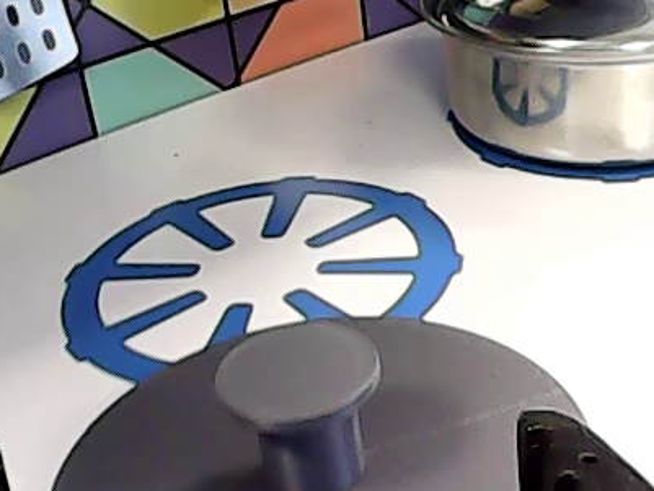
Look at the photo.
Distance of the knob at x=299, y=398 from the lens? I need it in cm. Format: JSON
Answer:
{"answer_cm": 17.4}
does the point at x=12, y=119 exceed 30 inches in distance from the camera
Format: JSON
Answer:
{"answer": false}
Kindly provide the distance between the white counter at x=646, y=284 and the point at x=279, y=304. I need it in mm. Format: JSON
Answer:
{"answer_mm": 84}
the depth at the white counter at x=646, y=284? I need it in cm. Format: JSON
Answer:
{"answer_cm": 23.6}
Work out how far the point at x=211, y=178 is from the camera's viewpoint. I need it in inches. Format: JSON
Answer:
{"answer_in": 12.6}
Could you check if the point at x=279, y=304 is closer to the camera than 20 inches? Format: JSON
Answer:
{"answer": true}
